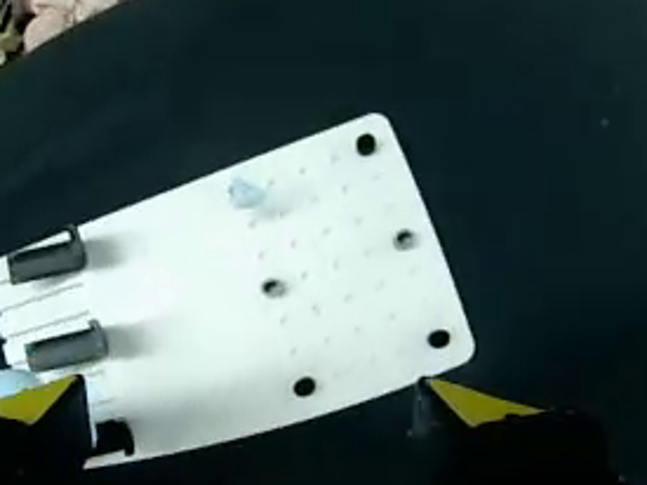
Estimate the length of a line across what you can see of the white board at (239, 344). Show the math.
True span ≈ 16.0 cm
Edges: (181, 187), (271, 430)
Apparent span = √((271 - 181)² + (430 - 187)²) = 259 px
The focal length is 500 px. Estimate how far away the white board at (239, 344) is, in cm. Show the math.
Depth = focal length × true span / apparent span = 500 × 16.0 / 259 = 30.9 cm
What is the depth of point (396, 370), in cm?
26.3
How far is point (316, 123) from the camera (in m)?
0.314
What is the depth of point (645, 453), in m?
0.219
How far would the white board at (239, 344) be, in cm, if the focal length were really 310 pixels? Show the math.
Depth = focal length × true span / apparent span = 310 × 16.0 / 259 = 19.2 cm
